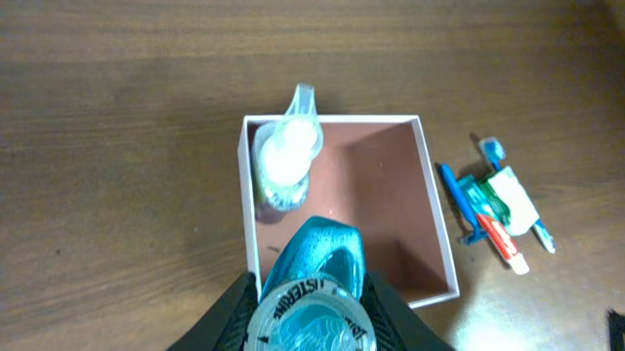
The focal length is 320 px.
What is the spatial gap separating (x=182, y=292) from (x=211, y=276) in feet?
0.10

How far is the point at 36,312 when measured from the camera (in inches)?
11.29

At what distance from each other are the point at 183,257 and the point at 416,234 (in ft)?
0.85

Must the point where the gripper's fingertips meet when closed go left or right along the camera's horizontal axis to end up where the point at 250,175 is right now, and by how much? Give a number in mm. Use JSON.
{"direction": "left", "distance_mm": 55}

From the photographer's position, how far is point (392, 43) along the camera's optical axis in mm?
496

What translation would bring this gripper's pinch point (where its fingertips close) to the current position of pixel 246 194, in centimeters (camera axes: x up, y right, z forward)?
(1.6, -6.3, 21.1)

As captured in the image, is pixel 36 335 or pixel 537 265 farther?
pixel 537 265

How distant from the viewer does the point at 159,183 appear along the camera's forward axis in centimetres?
34.6

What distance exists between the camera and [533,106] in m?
0.55

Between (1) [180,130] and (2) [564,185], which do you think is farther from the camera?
(2) [564,185]

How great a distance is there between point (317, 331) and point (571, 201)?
0.61m

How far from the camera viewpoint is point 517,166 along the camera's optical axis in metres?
0.50

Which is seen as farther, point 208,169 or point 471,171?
point 471,171

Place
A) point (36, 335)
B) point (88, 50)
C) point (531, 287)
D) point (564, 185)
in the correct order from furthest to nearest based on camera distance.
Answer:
point (564, 185) > point (531, 287) > point (88, 50) > point (36, 335)

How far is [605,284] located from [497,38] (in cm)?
44.2

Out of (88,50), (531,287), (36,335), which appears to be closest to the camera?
(36,335)

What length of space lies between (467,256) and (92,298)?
1.445ft

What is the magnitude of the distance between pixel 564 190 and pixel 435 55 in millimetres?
308

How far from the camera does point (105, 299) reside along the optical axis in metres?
0.30

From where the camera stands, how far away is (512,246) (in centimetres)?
42.8

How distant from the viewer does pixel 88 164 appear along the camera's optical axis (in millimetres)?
331

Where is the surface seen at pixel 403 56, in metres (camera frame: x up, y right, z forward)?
(0.189, 0.142, 0.496)

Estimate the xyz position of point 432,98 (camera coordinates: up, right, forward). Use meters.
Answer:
(0.119, 0.183, 0.488)

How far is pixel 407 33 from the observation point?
1.677ft

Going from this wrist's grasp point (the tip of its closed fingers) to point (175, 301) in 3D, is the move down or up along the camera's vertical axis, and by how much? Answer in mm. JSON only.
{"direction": "down", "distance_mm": 94}

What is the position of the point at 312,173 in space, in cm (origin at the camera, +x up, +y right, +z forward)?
(0.4, 0.0, 39.9)

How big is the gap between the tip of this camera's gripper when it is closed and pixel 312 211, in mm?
291
